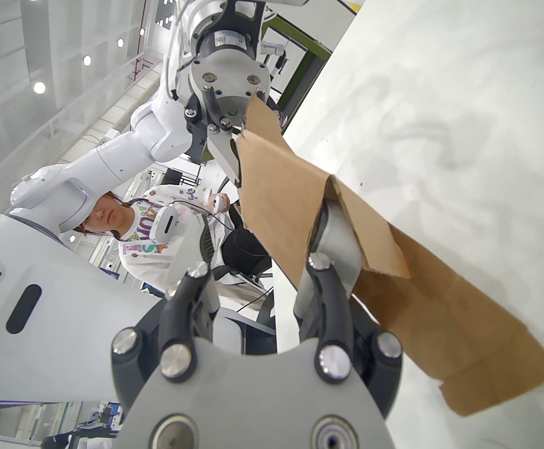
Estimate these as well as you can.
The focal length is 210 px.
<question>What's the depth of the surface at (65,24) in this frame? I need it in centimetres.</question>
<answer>325.8 cm.</answer>
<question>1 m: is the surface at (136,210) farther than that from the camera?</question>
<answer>No.</answer>
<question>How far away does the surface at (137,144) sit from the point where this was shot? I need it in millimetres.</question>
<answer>423 mm.</answer>
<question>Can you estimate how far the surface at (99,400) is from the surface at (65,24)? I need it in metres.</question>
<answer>6.273 m.</answer>
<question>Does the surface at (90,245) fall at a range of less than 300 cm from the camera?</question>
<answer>No.</answer>
